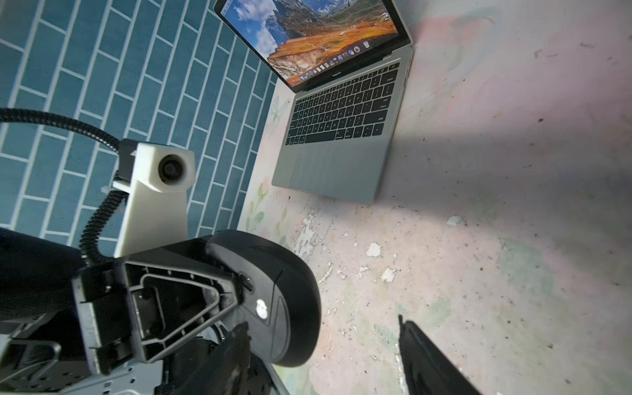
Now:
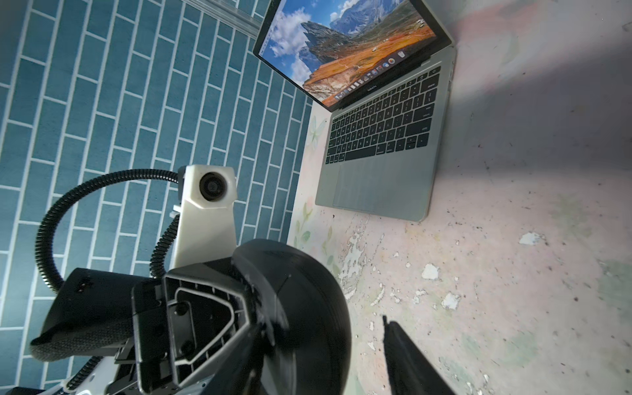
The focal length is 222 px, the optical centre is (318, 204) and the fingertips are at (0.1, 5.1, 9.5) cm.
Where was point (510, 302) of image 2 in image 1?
[434, 273]
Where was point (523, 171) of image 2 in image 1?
[455, 164]
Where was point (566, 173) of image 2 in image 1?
[485, 167]
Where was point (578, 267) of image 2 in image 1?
[485, 243]
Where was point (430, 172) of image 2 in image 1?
[382, 159]
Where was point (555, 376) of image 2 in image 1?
[461, 331]
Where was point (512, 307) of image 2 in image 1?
[436, 278]
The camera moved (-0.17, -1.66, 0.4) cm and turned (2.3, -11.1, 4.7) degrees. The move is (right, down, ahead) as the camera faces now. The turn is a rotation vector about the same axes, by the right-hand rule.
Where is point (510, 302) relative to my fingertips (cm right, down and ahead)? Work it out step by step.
In image 1: (434, 273)
Lens distortion: small, but non-square pixels can throw off triangulation
Depth ~ 19.7 cm
Right of the camera ~ 17.0 cm
Down from the camera ~ 8.1 cm
From the fingertips = (right, down, depth) - fingertips = (17.0, 8.1, 19.7) - (0.1, 5.1, 9.5) = (16.9, 3.0, 10.2) cm
If I closed now, would that point be between the fingertips? no
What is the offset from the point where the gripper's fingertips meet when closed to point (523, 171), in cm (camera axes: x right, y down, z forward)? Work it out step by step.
In image 1: (455, 164)
Lens distortion: small
Corrected for the turn = (455, 164) rotated by (-2.3, 11.1, -4.7) degrees = (518, 153)
Shift in y = 153 - 171 = -18 px
Pixels from centre = 153 - 204 = -51 px
Depth = (focal length * move down - pixels from centre * move ahead) / shift = (222 * (-1.66) - (-51) * 0.4) / (-18) = (-368.52 - (-20.4)) / (-18) = -348.12 / (-18) = 19.3 cm
Right of the camera ~ 17.8 cm
Down from the camera ~ -2.7 cm
From the fingertips = (right, down, depth) - fingertips = (17.8, -2.7, 19.3) - (0.1, 5.1, 9.5) = (17.7, -7.8, 9.8) cm
If I closed now, would that point be between the fingertips? no
